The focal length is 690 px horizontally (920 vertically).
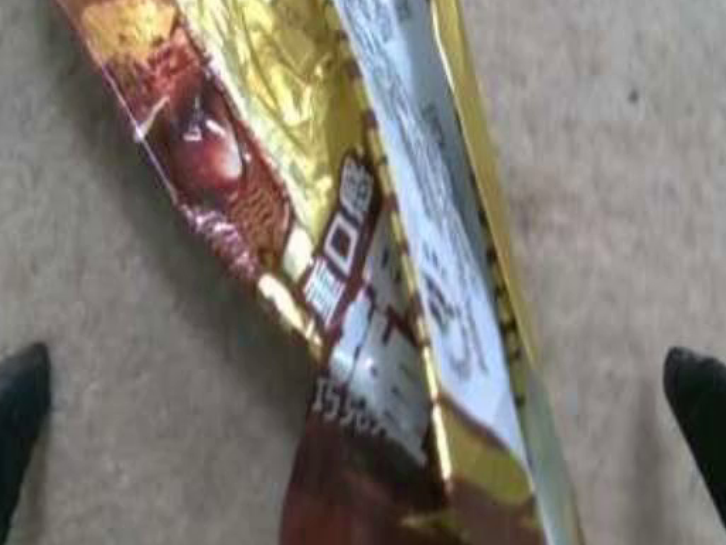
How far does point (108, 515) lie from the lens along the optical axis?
0.394 feet

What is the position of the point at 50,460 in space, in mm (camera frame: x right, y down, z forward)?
(-57, 26, 119)

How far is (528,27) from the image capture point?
0.496 ft

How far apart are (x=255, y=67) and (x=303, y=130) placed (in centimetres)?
1.1

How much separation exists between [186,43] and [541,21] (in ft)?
0.260

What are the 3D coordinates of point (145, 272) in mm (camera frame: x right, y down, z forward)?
(-41, 0, 128)

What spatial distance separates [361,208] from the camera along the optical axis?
108 mm

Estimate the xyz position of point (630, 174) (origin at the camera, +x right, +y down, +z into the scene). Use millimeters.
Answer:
(55, -15, 150)

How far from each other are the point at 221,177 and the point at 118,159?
0.114 feet

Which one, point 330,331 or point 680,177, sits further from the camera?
point 680,177

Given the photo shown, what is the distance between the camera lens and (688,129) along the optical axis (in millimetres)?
153

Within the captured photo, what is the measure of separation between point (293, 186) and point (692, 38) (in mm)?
98

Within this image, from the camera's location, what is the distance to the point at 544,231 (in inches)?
5.70

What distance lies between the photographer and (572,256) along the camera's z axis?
145 mm

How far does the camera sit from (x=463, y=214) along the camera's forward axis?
11.0cm

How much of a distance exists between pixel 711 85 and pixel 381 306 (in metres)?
0.094

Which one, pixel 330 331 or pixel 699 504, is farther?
pixel 699 504

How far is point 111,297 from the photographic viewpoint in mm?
126

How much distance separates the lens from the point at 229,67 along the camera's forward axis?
10.9cm

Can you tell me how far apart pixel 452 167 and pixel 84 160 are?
0.069 m

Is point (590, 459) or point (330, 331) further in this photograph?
point (590, 459)
